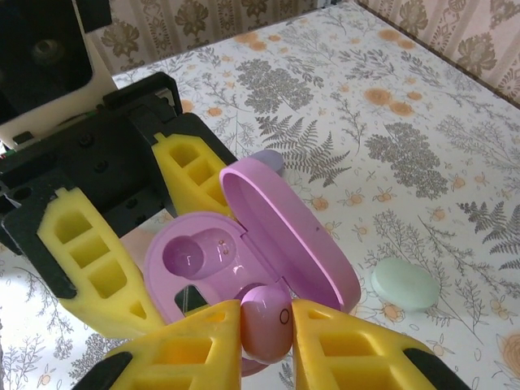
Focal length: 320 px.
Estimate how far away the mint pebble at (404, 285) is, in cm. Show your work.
Actual size: about 4.4 cm
Opposite edges: (394, 304), (416, 265)
Size in the image = sqrt((416 - 394)^2 + (304 - 265)^2) = 45 px
Distance = focal length * actual size / size in the image = 320 * 4.4 / 45 = 31.3 cm
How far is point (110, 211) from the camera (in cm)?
15.2
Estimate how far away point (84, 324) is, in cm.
31.3
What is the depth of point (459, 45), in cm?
51.7
